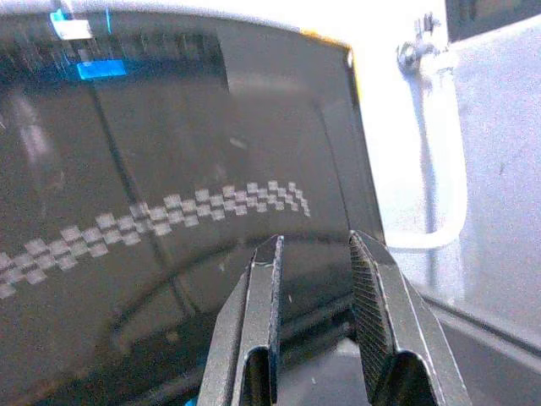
nearer to lens (the spot at pixel column 516, row 143 / the spot at pixel column 109, row 168):
spot at pixel column 109, row 168
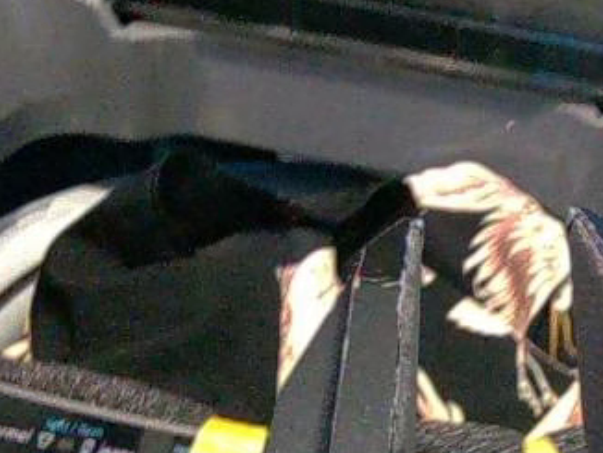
nearer to lens (the spot at pixel column 93, row 80 / the spot at pixel column 404, row 378):
spot at pixel column 404, row 378
